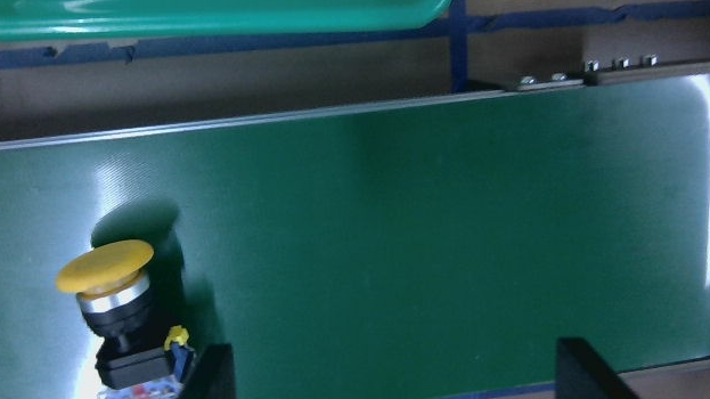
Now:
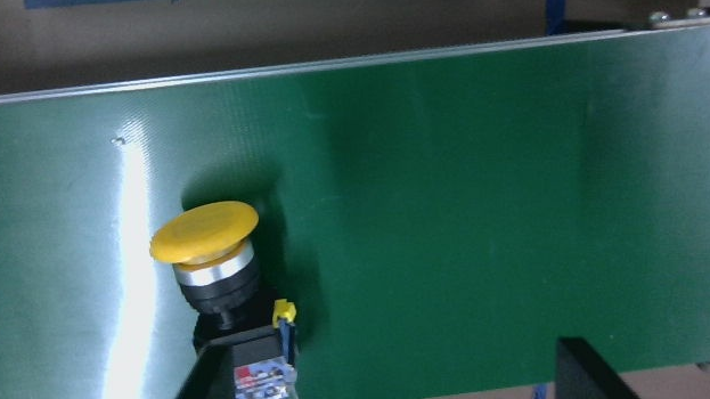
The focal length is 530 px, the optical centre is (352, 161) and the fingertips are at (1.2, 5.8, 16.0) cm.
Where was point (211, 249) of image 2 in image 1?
[105, 280]
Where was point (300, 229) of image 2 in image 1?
[196, 264]
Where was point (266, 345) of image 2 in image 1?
[157, 366]
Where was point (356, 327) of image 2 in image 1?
[249, 350]
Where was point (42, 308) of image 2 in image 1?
out of view
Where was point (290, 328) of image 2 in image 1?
[187, 351]
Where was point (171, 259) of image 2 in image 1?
[70, 289]
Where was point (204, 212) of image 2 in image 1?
[106, 249]
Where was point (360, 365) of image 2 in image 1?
[254, 385]
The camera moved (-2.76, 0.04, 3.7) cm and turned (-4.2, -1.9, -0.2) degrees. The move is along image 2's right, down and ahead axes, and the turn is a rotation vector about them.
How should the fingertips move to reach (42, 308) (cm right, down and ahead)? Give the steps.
Same point in image 1: out of view, so can't triangulate
Depth: about 21.1 cm
Right of the camera = (x - centre x) * depth / focal length = (42 - 352) * 21.1 / 530 = -12.3 cm
Down from the camera = (y - centre y) * depth / focal length = (308 - 161) * 21.1 / 530 = 5.9 cm
From the fingertips = (right, down, depth) - fingertips = (-12.3, 5.9, 21.1) - (1.2, 5.8, 16.0) = (-13.5, 0.1, 5.1) cm
Between the fingers? no
